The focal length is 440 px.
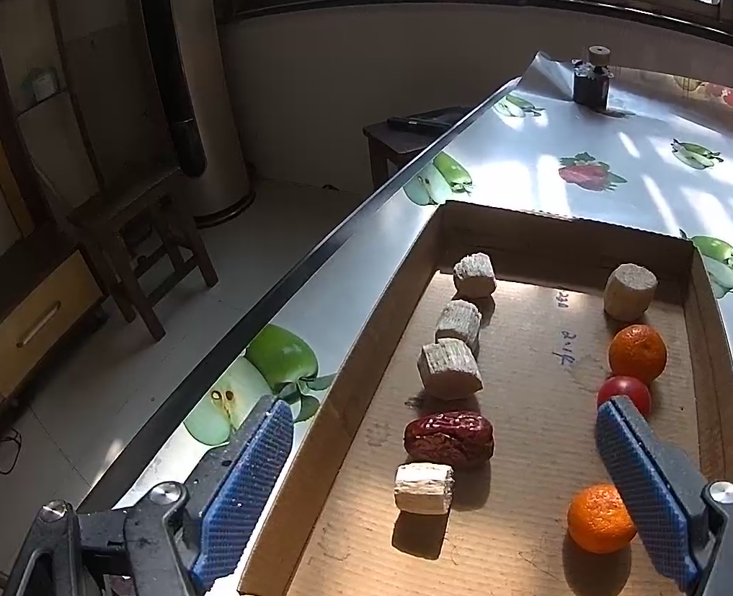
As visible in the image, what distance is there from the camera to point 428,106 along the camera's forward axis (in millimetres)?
1448

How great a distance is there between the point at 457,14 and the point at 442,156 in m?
1.092

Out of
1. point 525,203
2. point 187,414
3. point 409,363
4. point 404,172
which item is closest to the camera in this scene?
point 187,414

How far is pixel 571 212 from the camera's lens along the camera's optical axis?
0.368 m

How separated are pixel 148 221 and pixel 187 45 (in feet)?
2.359

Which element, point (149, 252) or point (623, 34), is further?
point (149, 252)

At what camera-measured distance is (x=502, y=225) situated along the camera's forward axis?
31.9 cm

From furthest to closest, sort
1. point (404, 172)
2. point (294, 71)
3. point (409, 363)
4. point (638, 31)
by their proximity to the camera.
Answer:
1. point (294, 71)
2. point (638, 31)
3. point (404, 172)
4. point (409, 363)

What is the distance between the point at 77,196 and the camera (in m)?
1.509

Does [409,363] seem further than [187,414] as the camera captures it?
Yes

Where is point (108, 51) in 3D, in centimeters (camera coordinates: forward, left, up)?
(133.7, 107.3, 92.7)

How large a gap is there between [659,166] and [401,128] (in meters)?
0.928

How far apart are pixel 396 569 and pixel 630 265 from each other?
0.237m

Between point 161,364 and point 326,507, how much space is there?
4.297ft

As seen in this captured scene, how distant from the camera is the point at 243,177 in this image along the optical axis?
1.951 meters

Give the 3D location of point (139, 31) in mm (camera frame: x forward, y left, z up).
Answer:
(1360, 957, 1014)

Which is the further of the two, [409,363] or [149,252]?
[149,252]

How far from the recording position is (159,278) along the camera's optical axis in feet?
5.295

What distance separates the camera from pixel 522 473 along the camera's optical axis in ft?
0.657

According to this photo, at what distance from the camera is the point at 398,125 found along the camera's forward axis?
1.249 metres

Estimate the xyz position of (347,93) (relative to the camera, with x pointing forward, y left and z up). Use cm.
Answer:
(158.1, 9.7, 78.0)

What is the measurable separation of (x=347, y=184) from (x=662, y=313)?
5.663ft

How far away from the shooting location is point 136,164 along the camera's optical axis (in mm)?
1632
